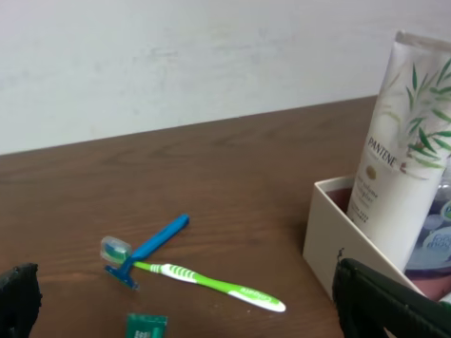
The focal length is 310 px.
(1) Someone directly in front of the camera, looking back at it, wants to face the white Pantene tube. Should they turn right or left?
Solution: Left.
(2) If the gripper is at the image centre, which way, right or left, must it move in the image to reach the white Pantene tube?
Solution: Right.
